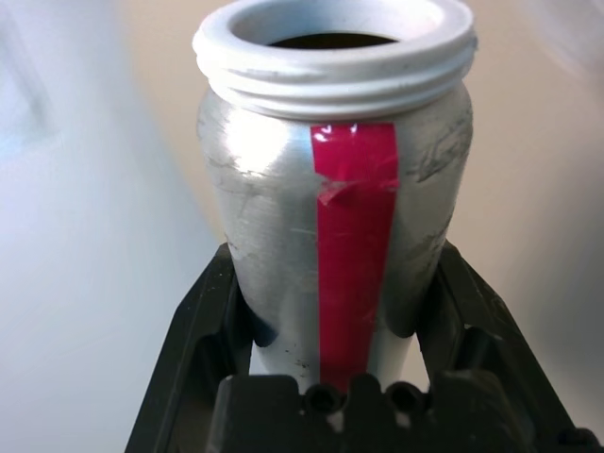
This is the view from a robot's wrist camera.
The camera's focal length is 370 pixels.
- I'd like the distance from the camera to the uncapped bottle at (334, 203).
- 2.4 inches
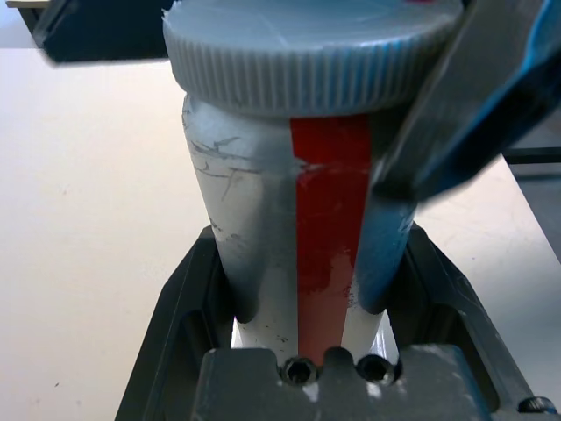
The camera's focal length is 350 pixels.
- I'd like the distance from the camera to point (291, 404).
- 2.1 inches
